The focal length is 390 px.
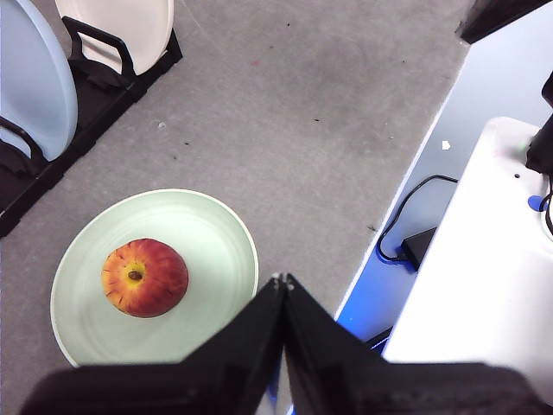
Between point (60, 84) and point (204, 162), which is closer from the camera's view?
point (60, 84)

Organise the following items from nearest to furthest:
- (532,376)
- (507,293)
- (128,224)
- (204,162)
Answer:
(532,376), (507,293), (128,224), (204,162)

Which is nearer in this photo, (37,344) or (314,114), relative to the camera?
(37,344)

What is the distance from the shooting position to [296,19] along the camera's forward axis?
1.923 ft

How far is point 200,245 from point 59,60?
0.222 metres

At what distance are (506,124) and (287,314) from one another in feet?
1.531

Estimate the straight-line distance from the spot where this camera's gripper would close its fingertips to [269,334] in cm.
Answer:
3.8

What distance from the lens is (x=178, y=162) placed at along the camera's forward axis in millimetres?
476

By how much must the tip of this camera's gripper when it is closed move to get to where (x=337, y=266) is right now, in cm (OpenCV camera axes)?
(5.6, 3.4, 27.1)

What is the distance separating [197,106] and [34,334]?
0.317 meters

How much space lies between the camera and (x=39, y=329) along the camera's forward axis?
15.45 inches

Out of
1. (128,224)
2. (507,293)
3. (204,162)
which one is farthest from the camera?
(204,162)

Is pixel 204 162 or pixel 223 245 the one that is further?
pixel 204 162

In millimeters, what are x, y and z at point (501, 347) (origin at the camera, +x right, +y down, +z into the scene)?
(198, 127, 357)

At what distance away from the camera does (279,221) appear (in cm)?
43.2

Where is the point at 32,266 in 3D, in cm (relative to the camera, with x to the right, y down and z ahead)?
(-26.9, 6.3, 42.4)

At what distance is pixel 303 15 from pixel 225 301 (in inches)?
17.31

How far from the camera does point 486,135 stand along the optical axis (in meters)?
0.464

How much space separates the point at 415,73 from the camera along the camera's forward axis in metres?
0.524

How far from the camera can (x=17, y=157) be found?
0.462 m

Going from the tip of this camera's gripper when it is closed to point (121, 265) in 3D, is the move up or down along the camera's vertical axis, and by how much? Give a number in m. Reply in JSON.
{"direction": "down", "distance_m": 0.024}

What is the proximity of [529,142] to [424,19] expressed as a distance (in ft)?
0.795

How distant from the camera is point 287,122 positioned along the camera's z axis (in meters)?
0.497

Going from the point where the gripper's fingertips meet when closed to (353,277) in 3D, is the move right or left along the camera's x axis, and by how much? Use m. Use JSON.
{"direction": "right", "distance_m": 0.072}

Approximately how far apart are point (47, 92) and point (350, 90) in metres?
0.355

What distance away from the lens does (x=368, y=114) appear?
1.625ft

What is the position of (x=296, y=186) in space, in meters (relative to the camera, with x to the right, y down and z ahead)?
(0.016, -0.025, 0.452)
